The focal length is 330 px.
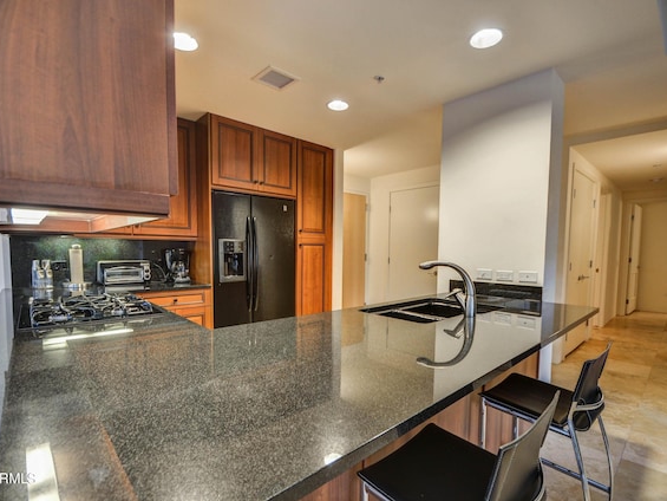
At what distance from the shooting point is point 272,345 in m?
1.09

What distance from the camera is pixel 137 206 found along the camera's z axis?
599 millimetres

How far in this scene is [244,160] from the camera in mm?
2982

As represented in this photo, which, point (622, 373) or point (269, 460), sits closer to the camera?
point (269, 460)

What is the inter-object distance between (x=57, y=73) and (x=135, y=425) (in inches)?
23.8

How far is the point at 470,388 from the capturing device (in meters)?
0.83

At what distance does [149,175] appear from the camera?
609 mm

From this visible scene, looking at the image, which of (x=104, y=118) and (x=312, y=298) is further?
(x=312, y=298)

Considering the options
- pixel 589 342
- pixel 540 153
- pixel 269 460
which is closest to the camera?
pixel 269 460

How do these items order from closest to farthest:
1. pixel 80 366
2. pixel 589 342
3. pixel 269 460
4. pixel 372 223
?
pixel 269 460 → pixel 80 366 → pixel 589 342 → pixel 372 223

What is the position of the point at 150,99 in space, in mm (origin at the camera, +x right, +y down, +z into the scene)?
(-336, -277, 602)

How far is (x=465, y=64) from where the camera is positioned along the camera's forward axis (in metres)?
1.97

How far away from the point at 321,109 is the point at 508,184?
151cm

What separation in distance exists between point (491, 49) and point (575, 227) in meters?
2.60

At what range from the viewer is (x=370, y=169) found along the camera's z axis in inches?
190

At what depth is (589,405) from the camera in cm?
119

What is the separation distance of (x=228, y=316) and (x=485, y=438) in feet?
7.18

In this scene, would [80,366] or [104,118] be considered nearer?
[104,118]

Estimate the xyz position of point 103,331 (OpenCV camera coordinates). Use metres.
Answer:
(-0.89, 0.31, 1.26)

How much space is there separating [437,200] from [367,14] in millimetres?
3420

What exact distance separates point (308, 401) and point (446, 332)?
0.79 meters

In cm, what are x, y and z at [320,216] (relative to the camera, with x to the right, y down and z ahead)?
(-15, -38, 368)

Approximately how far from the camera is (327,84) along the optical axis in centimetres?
224
